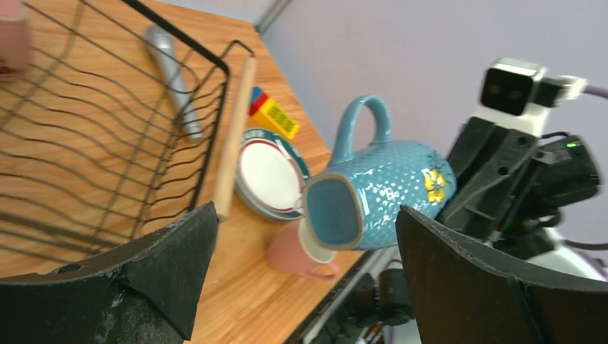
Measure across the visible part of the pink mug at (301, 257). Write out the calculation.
Actual size ~ 11.7 cm
Opposite edges: (278, 234), (325, 280)
Size in pixels = sqrt((325 - 278)**2 + (280 - 234)**2) = 66 px
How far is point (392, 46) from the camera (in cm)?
77.2
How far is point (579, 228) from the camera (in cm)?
65.7
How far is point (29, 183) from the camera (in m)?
0.350
